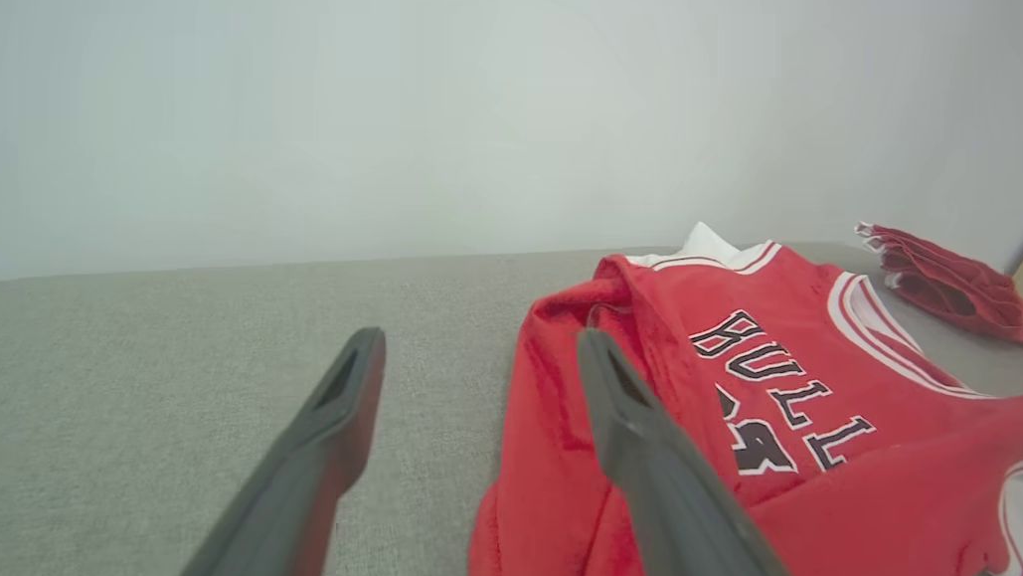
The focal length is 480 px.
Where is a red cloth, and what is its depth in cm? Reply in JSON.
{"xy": [951, 285], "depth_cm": 40.1}
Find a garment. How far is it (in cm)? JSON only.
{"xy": [907, 485], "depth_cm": 21.5}
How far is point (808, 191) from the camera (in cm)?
74.2
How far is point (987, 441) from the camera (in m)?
0.238
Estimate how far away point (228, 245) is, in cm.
55.2
